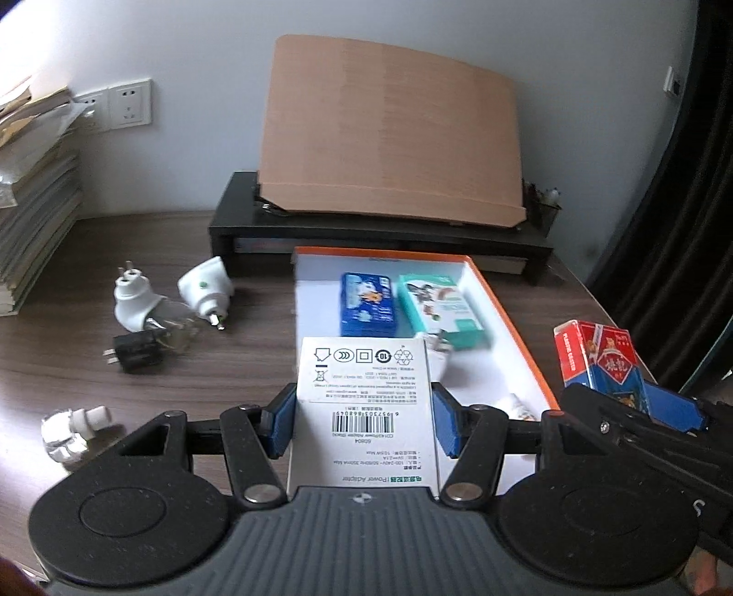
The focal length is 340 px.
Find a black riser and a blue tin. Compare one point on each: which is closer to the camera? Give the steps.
Black riser: at (367, 229), depth ≈ 40.2 cm
Blue tin: at (367, 305), depth ≈ 36.0 cm
Depths: 36.0 < 40.2
Answer: blue tin
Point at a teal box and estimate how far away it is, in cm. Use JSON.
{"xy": [442, 310], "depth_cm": 37.6}
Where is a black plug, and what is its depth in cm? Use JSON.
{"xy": [135, 353], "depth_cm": 27.5}
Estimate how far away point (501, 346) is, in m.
0.367
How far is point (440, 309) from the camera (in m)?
0.376
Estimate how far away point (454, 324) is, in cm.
36.2
